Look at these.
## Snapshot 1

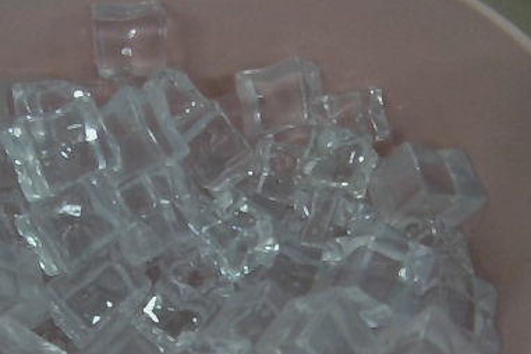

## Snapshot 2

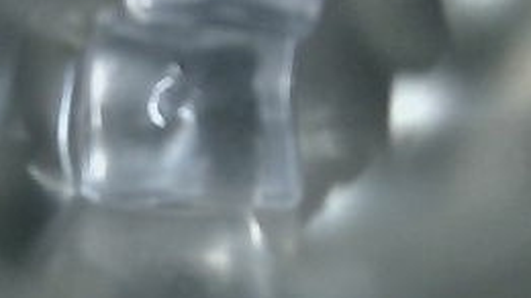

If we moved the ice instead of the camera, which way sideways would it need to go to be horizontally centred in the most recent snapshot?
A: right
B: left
A
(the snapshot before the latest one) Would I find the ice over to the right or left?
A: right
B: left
B
